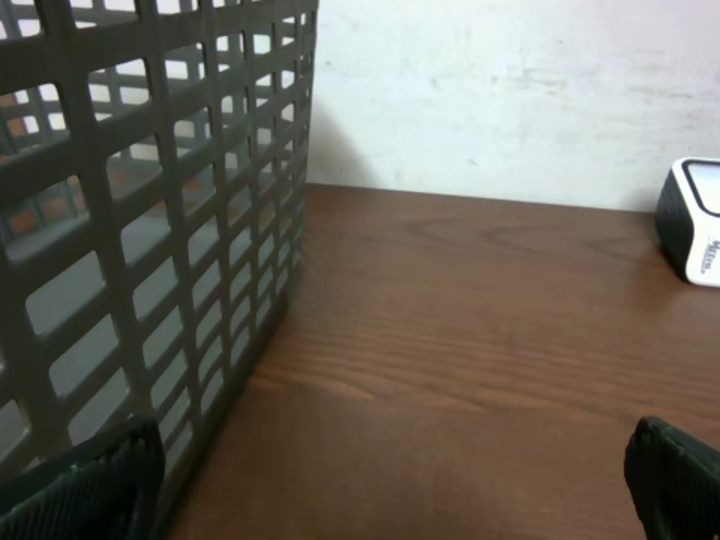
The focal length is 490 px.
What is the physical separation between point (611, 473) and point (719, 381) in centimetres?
13.5

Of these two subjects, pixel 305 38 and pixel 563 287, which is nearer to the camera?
pixel 305 38

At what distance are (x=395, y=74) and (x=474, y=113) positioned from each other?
0.340 feet

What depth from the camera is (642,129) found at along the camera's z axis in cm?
54.0

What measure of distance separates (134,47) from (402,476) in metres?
0.24

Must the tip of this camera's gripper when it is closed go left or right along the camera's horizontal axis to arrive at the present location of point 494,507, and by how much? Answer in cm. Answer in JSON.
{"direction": "right", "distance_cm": 6.9}

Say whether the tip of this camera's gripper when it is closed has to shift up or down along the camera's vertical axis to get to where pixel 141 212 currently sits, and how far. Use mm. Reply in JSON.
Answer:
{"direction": "up", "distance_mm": 53}

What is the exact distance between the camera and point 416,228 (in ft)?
1.79

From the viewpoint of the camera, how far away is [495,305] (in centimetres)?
42.1

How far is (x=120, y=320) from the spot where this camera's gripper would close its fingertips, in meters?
0.11

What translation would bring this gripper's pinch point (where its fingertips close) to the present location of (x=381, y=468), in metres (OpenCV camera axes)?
(0.008, 0.083, 0.190)

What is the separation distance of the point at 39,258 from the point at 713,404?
0.39 m

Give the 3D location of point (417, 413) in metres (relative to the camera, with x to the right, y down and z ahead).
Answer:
(0.038, 0.095, 0.320)

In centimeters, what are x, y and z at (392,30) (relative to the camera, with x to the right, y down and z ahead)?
(3.6, -26.7, 54.1)

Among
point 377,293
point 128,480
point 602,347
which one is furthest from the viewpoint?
point 377,293

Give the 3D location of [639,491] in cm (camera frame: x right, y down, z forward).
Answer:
(5.3, 4.2, 8.8)

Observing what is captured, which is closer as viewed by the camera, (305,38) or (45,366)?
(45,366)

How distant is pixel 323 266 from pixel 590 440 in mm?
278

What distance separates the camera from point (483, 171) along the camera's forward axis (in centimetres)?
60.3

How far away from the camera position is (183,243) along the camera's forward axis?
19.9cm

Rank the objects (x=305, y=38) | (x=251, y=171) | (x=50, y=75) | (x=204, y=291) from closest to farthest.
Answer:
(x=50, y=75) → (x=204, y=291) → (x=251, y=171) → (x=305, y=38)

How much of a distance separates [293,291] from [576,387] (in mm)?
245

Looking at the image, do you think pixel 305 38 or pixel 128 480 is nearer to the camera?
pixel 128 480

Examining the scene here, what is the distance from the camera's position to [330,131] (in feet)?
2.02

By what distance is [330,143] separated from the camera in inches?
24.50

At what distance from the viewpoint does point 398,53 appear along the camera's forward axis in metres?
0.55

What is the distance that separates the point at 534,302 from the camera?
16.75 inches
